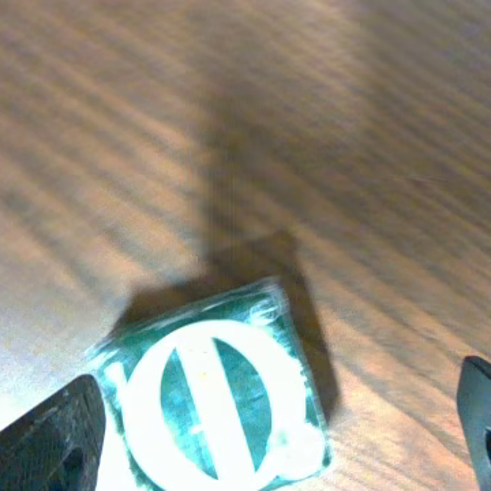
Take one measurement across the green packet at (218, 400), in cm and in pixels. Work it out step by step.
True size ≈ 6.0 cm
Endpoints: (119, 434), (308, 371)
Size in pixels = sqrt((308 - 119)^2 + (434 - 371)^2) = 199 px
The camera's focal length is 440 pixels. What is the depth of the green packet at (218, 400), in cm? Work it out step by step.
Distance from the camera = focal length * true size / size in pixels = 440 * 6.0 / 199 = 13.3 cm
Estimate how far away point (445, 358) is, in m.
0.167
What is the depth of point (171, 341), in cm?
13.4
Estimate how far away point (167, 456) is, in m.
0.133
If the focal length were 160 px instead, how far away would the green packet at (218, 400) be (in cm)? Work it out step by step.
Distance from the camera = focal length * true size / size in pixels = 160 * 6.0 / 199 = 4.8 cm
